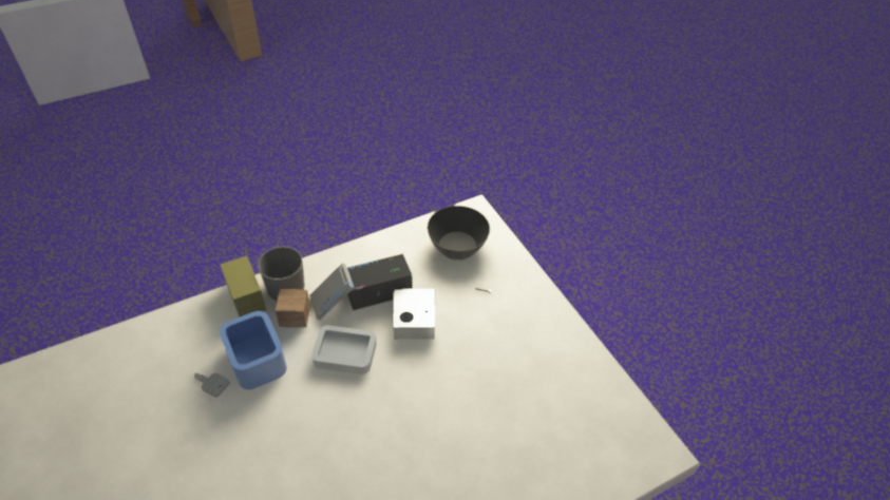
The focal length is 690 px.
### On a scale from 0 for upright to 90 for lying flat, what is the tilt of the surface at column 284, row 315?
2 degrees

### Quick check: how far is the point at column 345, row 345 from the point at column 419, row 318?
4.1 in

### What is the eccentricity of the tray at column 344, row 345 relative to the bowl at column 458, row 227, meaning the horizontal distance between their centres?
9.6 in

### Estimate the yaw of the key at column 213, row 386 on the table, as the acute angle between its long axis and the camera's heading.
64 degrees

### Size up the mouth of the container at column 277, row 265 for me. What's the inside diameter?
2.3 in

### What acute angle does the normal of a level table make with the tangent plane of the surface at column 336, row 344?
90 degrees

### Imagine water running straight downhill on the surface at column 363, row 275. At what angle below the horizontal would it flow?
0 degrees

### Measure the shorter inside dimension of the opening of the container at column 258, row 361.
1.9 in

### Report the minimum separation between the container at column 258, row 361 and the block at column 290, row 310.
0.6 in

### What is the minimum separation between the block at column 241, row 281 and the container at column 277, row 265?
0.3 in

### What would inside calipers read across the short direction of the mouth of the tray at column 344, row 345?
1.6 in

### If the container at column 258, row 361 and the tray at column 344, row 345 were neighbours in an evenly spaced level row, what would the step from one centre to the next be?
4.5 in

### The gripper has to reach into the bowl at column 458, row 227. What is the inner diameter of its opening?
3.6 in

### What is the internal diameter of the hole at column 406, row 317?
0.8 in

